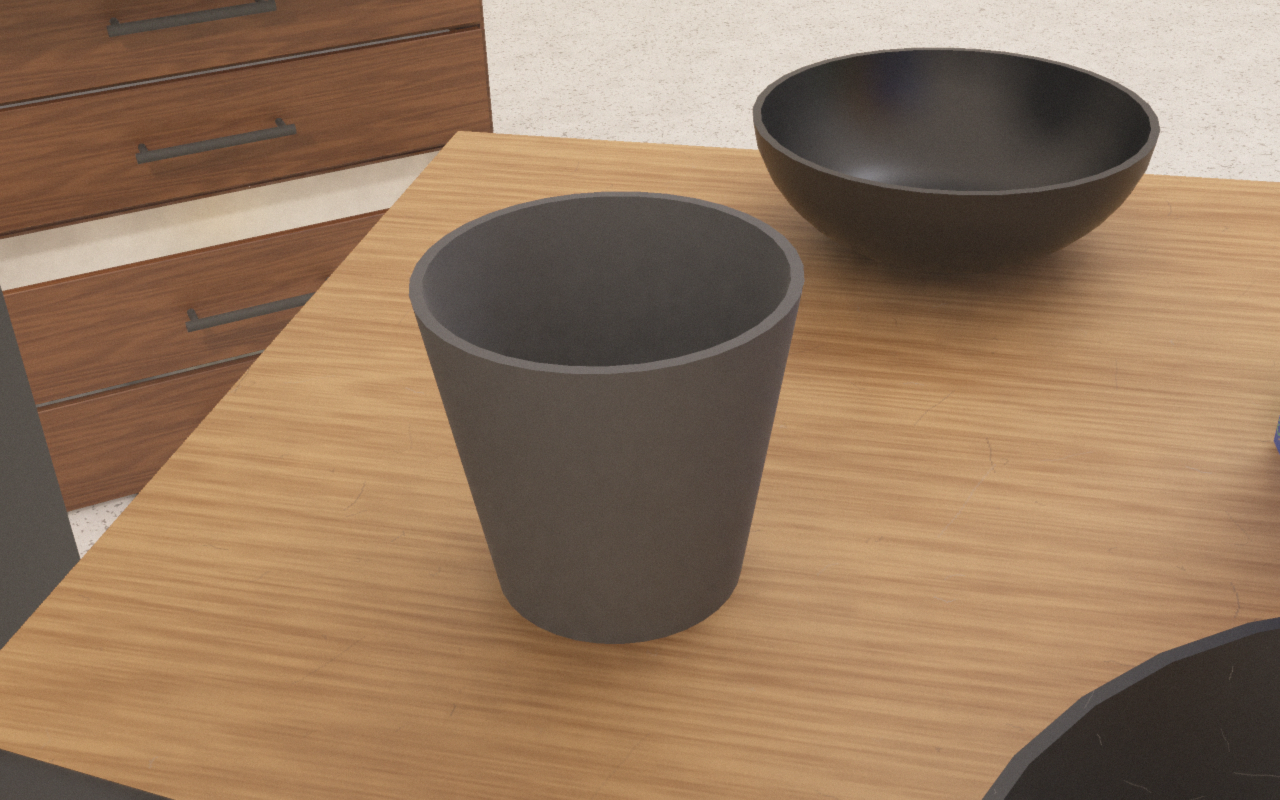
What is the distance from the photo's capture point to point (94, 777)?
23.0 cm

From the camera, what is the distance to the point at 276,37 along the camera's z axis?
1511 mm

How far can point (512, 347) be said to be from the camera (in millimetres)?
372

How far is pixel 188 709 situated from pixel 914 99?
367 millimetres

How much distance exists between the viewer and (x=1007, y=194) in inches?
17.74

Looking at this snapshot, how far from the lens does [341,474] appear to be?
41.4 cm

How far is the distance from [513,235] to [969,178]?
255 mm

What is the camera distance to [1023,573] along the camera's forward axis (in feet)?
1.21

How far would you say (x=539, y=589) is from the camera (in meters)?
0.34

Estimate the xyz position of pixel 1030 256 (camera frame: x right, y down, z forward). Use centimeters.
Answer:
(12.8, -4.7, 48.2)

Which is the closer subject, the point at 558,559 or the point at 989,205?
the point at 558,559

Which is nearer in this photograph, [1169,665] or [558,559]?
[1169,665]

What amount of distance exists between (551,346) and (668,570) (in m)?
0.07

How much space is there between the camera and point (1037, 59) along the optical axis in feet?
1.81

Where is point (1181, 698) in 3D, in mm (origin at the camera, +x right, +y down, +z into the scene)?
(102, 56, 276)

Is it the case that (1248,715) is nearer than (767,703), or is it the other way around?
(1248,715)

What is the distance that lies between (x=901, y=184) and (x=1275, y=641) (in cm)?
30.7
